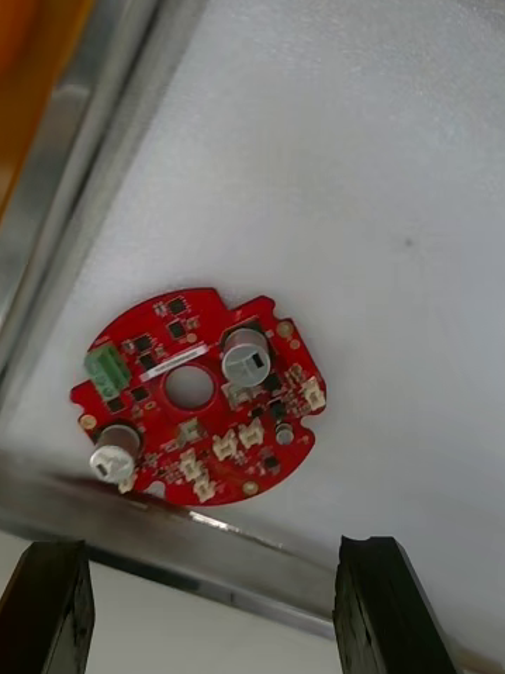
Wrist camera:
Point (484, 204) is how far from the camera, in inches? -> Close to 7.4 in.
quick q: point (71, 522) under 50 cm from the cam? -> Yes
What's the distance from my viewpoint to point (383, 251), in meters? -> 0.194 m.
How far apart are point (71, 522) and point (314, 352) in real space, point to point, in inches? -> Roughly 4.7 in.
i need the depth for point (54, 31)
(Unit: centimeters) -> I'd say 15.2 cm.
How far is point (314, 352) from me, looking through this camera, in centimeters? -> About 21.3 cm from the camera.
